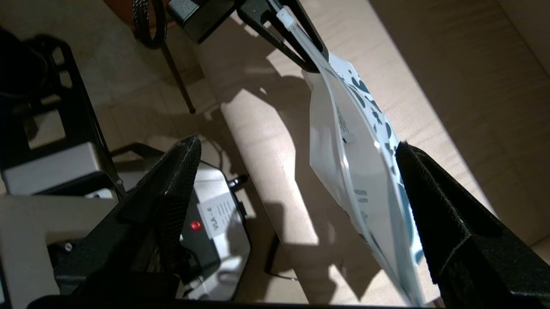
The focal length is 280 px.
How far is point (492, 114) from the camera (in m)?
0.311
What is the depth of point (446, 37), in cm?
32.7
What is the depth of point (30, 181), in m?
0.437
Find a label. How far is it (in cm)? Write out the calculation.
Location: (216, 209)
Edge pixels: (213, 198), (225, 231)
Span in pixels = sqrt((225 - 213)^2 + (231 - 198)^2) = 35 px
Real span ≈ 9.9 cm
Distance = focal length * real span / span in pixels = 280 * 9.9 / 35 = 79.2 cm
